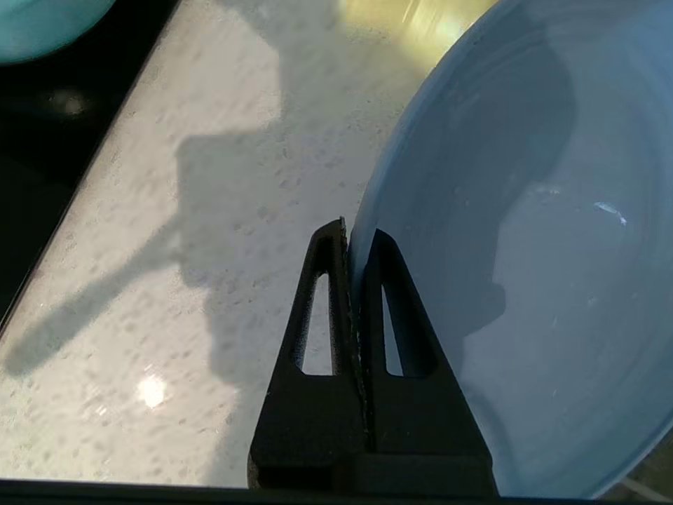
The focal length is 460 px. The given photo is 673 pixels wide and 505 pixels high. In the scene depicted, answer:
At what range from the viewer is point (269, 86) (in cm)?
16.7

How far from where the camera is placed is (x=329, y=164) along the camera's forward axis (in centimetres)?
17.4

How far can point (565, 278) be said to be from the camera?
20.1 cm

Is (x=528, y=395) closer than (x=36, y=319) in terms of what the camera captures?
No

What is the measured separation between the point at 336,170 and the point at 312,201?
0.049 feet

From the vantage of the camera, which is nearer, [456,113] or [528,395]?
[456,113]

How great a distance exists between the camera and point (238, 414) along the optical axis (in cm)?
17.8

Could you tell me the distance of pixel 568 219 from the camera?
0.638ft

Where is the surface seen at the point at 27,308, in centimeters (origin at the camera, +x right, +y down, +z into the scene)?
(-10.8, 2.0, 15.2)

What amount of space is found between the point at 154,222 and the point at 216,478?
0.348 feet

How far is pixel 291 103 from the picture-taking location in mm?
169

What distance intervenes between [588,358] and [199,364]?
16.7 centimetres

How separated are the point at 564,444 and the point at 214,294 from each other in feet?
0.53

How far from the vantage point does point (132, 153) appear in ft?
0.51

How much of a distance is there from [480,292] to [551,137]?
6.4 cm

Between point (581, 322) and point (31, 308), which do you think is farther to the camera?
point (581, 322)

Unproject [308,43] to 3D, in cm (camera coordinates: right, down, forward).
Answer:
(-1.1, -7.7, 16.9)

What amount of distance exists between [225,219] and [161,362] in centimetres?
5.9

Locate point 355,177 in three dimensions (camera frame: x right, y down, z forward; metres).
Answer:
(0.007, -0.029, 0.178)

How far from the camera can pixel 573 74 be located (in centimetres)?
16.9

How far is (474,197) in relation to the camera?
0.560 ft
